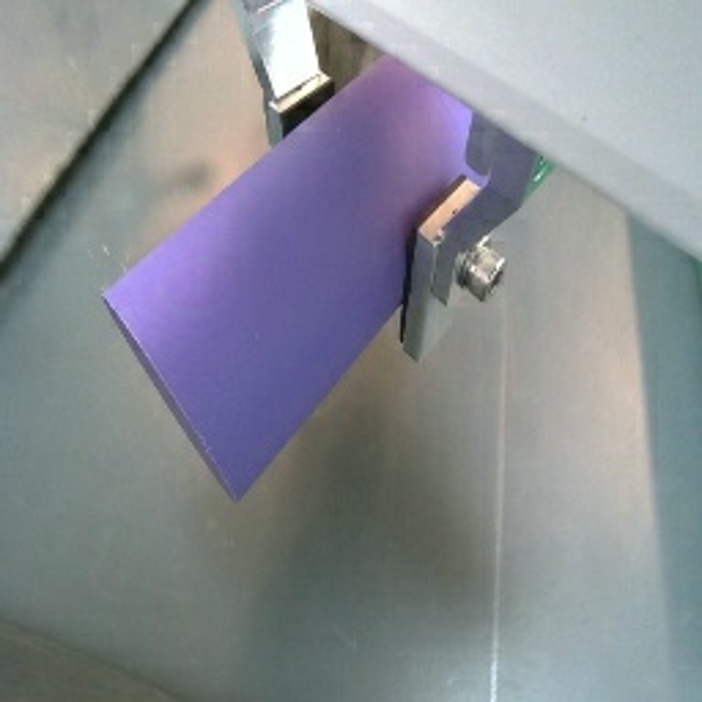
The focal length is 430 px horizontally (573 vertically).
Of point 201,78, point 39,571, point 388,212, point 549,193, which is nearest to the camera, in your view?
point 388,212

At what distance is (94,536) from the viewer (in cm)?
16.0

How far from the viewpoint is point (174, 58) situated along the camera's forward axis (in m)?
0.309

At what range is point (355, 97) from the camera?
139 mm

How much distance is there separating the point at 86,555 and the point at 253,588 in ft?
0.209

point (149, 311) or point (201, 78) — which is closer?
point (149, 311)

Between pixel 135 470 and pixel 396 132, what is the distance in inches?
5.44

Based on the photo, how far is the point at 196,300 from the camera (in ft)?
0.352

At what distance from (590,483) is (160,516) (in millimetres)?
166

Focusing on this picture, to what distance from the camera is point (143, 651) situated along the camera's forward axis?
0.467 feet

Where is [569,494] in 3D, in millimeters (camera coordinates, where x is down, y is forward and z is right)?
(42, 163, 87)

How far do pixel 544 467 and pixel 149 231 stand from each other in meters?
0.212

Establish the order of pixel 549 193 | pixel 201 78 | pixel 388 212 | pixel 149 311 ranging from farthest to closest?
pixel 201 78
pixel 549 193
pixel 388 212
pixel 149 311

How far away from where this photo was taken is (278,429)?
120 mm

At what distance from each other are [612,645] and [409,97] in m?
0.152

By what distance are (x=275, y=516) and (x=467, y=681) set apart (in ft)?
0.255

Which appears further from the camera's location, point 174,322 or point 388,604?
point 388,604

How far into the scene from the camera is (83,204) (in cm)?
24.2

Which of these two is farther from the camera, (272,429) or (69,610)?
(69,610)

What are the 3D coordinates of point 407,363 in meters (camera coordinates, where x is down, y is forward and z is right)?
(0.004, 0.191, 0.029)

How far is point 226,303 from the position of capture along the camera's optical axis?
10.9cm

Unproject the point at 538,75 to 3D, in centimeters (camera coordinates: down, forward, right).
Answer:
(-3.0, 6.1, 2.8)

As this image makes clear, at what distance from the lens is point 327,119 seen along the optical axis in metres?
0.134
